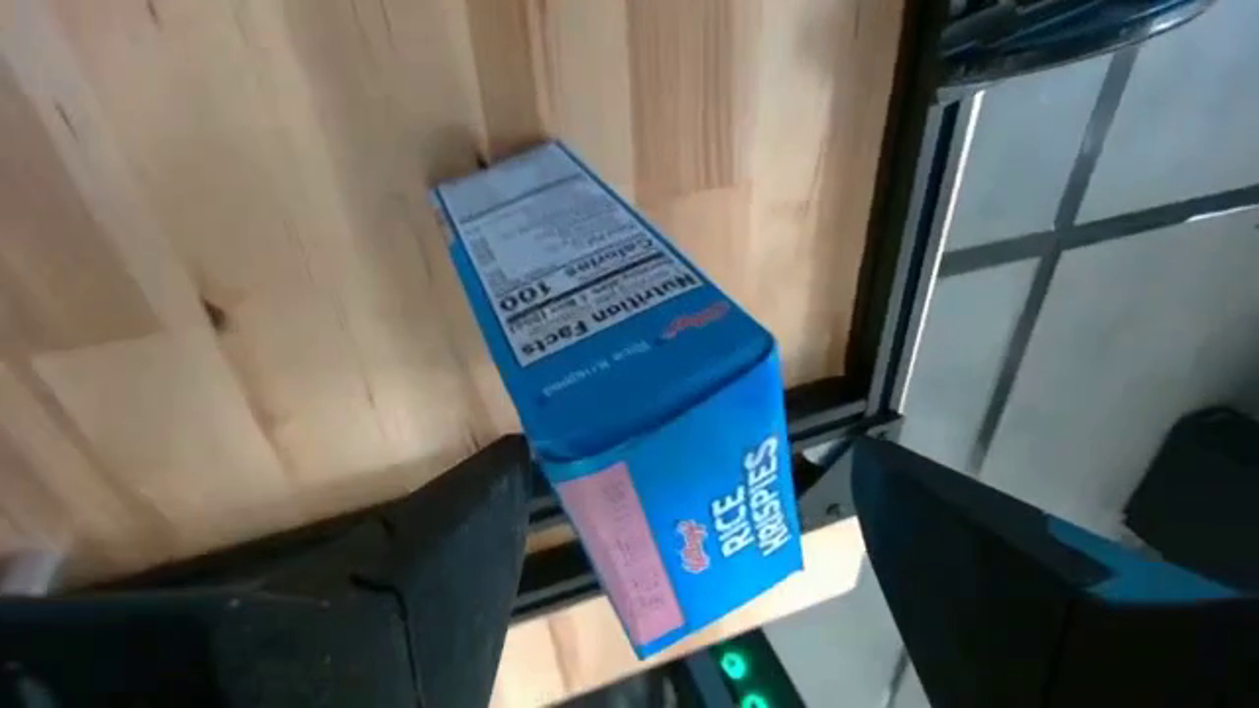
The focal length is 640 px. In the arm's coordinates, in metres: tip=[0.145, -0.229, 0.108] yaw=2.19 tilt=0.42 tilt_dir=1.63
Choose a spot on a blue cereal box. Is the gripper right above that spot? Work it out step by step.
Blue cereal box: pixel (610, 374)
Spot straight below the gripper: (701, 463)
Gap right in the picture ≈ -0.013 m
Gap up in the picture ≈ 0.015 m
Picture right, in the arm's axes = (cos(yaw), sin(yaw)) = (cos(2.19), sin(2.19)) = (-0.580, 0.814)
Picture up, in the arm's axes = (-sin(yaw), cos(yaw)) = (-0.814, -0.580)
Move = gap right × picture right + gap up × picture up = -0.013 × (-0.580, 0.814) + 0.015 × (-0.814, -0.580) = (-0.005, -0.019) m
Target = tip + move = (0.145, -0.229) + (-0.005, -0.019) = (0.140, -0.248) m
Length of the move = √((-0.005)² + (-0.019)²) = 0.01965 m
Lined up (within 0.02 m)? 0.01965 < 0.02, so yes
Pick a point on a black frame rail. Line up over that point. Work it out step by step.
Black frame rail: pixel (925, 235)
Spot straight below the gripper: (701, 463)
Gap right in the picture ≈ 0.145 m
Gap up in the picture ≈ -0.019 m, after correcting for the viewing angle (in raw pixels, the point is above the landing spot)
Picture right, in the arm's axes = (cos(yaw), sin(yaw)) = (cos(2.19), sin(2.19)) = (-0.580, 0.814)
Picture up, in the arm's axes = (-sin(yaw), cos(yaw)) = (-0.814, -0.580)
Move = gap right × picture right + gap up × picture up = 0.145 × (-0.580, 0.814) + (-0.019) × (-0.814, -0.580) = (-0.069, 0.129) m
Target = tip + move = (0.145, -0.229) + (-0.069, 0.129) = (0.076, -0.100) m
Length of the move = √((-0.069)² + 0.129²) = 0.146 m
Lined up before the move (within 0.02 m)? 0.146 ≥ 0.02, so no
